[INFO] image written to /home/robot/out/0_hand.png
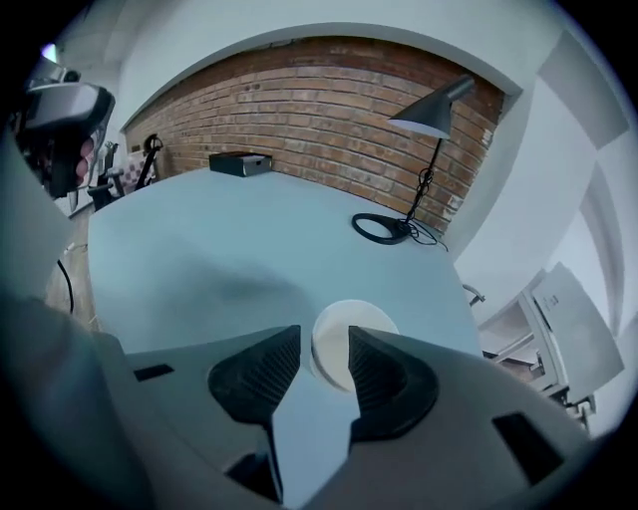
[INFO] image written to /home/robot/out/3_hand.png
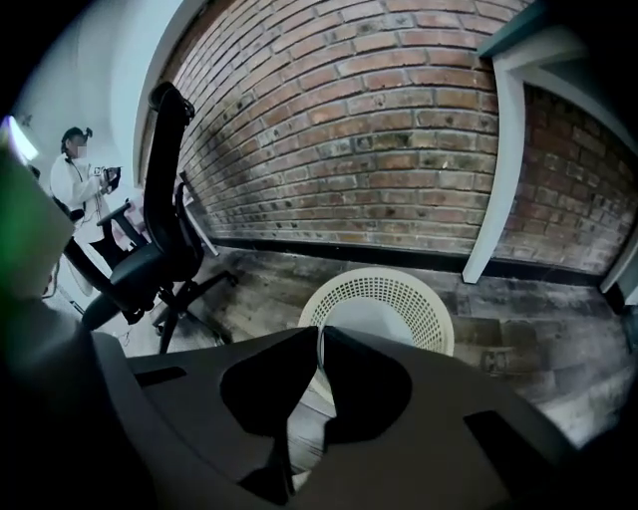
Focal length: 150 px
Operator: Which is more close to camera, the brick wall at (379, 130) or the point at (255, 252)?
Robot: The brick wall at (379, 130).
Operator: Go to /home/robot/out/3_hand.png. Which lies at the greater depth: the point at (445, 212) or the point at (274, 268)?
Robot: The point at (274, 268).
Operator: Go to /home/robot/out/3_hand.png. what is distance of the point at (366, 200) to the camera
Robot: 19.8 inches.
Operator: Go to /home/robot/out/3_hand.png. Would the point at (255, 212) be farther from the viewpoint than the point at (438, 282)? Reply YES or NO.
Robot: YES.
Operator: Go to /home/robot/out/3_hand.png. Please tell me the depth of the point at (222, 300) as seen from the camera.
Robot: 29.2 inches.
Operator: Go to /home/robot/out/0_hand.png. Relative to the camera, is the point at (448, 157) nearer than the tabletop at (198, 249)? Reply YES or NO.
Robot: NO.
